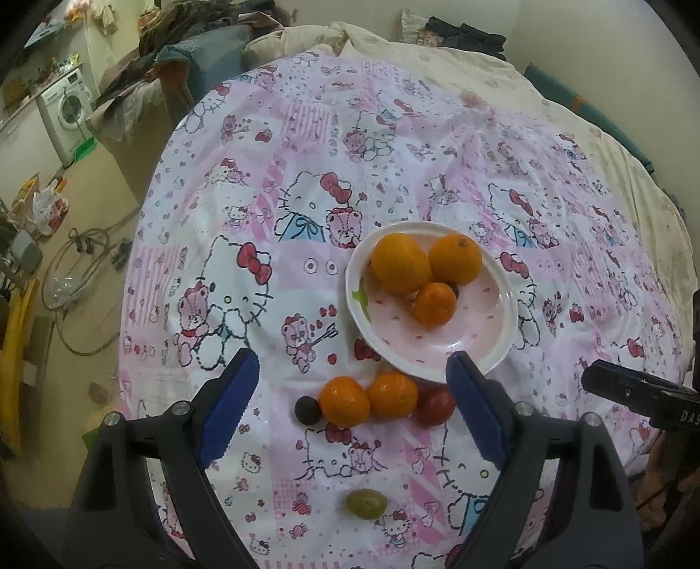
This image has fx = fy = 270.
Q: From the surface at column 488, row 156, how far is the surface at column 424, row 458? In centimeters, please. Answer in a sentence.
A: In the real scene, the surface at column 488, row 156 and the surface at column 424, row 458 are separated by 51.7 cm, point to point.
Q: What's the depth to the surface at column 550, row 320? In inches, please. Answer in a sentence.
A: Looking through the camera, the surface at column 550, row 320 is about 11.5 in away.
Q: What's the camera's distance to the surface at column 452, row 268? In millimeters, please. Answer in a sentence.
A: In camera coordinates, the surface at column 452, row 268 has a depth of 276 mm.
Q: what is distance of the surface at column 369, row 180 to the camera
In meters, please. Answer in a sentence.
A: The surface at column 369, row 180 lies at roughly 0.355 m from the camera.
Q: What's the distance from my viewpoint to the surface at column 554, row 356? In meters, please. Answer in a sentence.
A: Along the camera's viewing axis, the surface at column 554, row 356 is 0.263 m out.
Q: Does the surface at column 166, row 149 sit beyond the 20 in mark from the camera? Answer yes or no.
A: no
